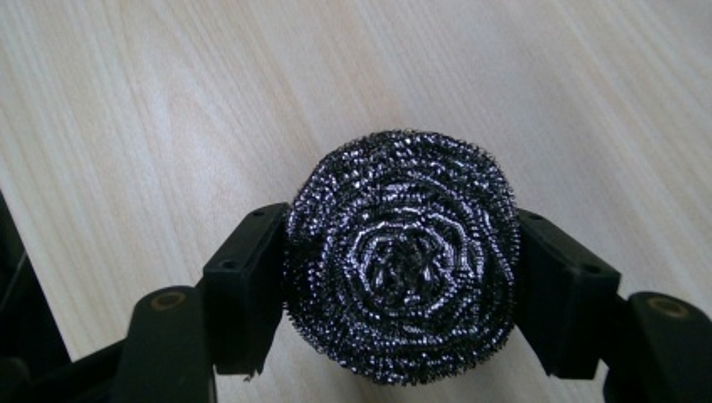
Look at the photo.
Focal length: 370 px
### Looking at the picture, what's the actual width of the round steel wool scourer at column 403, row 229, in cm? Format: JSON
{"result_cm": 4.5}

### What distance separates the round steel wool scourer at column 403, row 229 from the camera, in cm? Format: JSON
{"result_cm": 6.7}

